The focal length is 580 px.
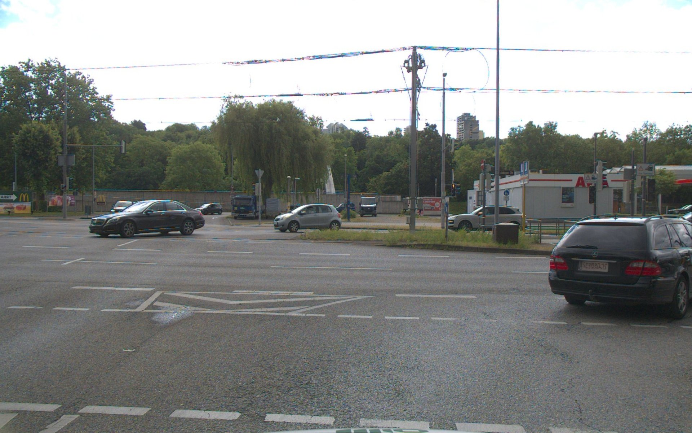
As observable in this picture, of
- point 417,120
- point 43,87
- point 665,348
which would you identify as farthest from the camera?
point 43,87

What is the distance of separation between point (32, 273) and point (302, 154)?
189 feet

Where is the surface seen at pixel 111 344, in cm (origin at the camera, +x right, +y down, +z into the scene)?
(-271, 141, 658)

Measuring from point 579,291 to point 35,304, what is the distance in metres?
8.39

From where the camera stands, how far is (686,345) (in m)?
6.96

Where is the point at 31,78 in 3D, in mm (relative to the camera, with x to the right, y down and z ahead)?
(-34158, -13690, 62093)

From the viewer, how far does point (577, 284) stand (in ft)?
28.1

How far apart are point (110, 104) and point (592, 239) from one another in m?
68.0

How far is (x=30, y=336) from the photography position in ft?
22.8

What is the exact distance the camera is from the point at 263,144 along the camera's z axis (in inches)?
2688

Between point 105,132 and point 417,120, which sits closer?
point 417,120

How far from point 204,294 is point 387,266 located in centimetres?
604

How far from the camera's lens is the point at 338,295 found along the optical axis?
34.4 feet

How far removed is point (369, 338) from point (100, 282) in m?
7.00

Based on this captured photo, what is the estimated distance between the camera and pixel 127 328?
7.48 meters

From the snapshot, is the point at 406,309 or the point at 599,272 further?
the point at 406,309

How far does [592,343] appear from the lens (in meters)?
7.00

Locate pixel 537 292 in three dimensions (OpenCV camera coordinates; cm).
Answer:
(357, 146, 1117)

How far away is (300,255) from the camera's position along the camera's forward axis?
17719 millimetres

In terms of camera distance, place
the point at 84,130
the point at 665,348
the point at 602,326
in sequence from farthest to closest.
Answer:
the point at 84,130 → the point at 602,326 → the point at 665,348

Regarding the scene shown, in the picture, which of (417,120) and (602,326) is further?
(417,120)

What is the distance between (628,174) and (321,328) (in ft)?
77.4

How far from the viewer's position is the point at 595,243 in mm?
9074
